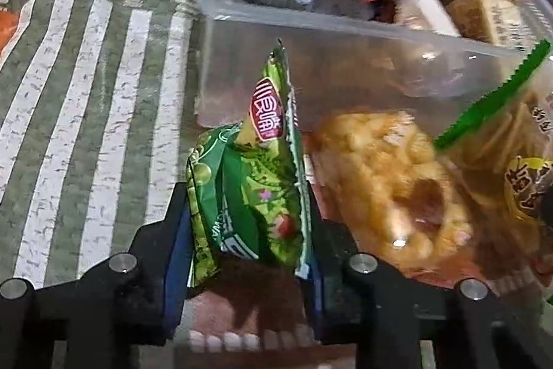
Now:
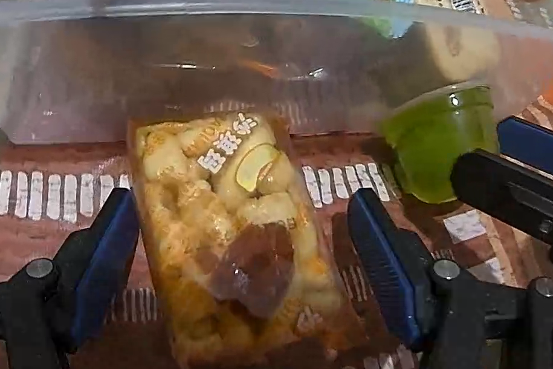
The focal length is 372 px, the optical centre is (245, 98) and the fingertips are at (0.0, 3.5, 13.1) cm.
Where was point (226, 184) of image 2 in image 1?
[402, 155]
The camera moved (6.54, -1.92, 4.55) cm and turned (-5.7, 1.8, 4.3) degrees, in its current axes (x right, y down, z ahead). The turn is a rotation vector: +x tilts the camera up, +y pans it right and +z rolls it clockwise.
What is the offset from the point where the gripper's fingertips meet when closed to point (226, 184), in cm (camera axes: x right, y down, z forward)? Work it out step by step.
Same point in image 1: (402, 155)
Lens distortion: too large to triangulate
Depth: about 9.9 cm
Right of the camera = (x - centre x) * depth / focal length = (226 - 245) * 9.9 / 372 = -0.5 cm
Down from the camera = (y - centre y) * depth / focal length = (184 - 98) * 9.9 / 372 = 2.3 cm
From the fingertips = (right, down, depth) - fingertips = (-0.5, 2.3, 9.9) - (0.0, 3.5, 13.1) = (-0.5, -1.2, -3.2) cm
Would the fingertips close on that exact spot? no
